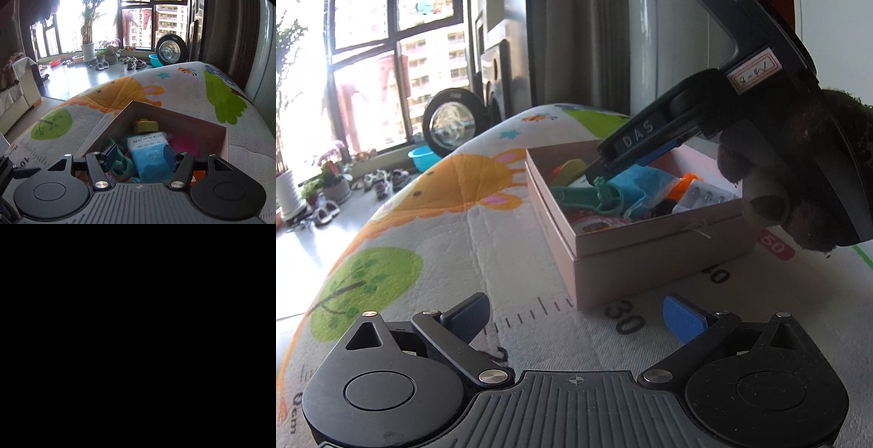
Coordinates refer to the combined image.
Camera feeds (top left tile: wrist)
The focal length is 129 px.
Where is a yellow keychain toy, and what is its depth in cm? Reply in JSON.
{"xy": [146, 125], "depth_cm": 22.8}
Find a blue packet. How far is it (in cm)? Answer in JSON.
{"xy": [148, 151], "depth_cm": 17.7}
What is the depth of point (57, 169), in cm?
7.0
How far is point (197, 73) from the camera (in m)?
0.445
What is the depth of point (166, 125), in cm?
24.7
